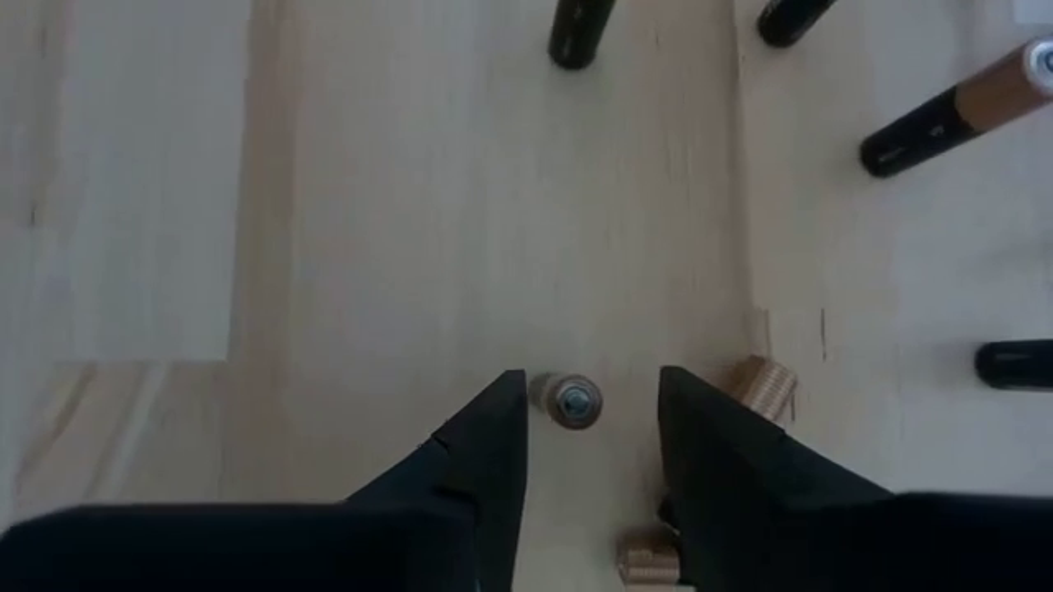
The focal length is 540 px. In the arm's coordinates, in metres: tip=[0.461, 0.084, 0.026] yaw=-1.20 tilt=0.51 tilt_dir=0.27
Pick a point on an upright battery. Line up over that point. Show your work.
Upright battery: at (575, 400)
Where the gripper would land: (582, 390)
Offset right in the image ~ -0.003 m
Offset up in the image ~ -0.002 m
Image right, in the arm's axes = (cos(yaw), sin(yaw)) = (cos(-1.20), sin(-1.20)) = (0.362, -0.932)
Image up, in the arm's axes = (-sin(yaw), cos(yaw)) = (0.932, 0.362)
Move = offset right * image right + offset up * image up = -0.003 * (0.362, -0.932) + (-0.002) * (0.932, 0.362) = (-0.003, 0.002) m
Goal = tip + move = (0.461, 0.084) + (-0.003, 0.002) = (0.458, 0.086) m
Length of the move = sqrt((-0.003)**2 + 0.002**2) = 0.004 m
Lined up to begin with (within 0.02 m)? 0.004 < 0.02, so yes
